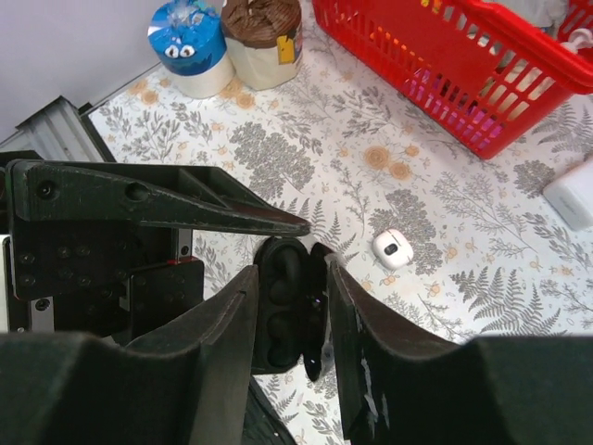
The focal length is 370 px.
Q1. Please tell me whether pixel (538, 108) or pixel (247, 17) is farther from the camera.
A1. pixel (247, 17)

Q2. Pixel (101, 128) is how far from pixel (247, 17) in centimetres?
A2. 31.8 centimeters

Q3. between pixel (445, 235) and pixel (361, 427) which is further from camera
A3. pixel (445, 235)

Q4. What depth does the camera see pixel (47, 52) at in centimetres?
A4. 57.1 centimeters

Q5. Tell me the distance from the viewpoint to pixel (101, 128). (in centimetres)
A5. 62.4 centimeters

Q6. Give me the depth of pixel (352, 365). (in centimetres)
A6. 8.8 centimeters

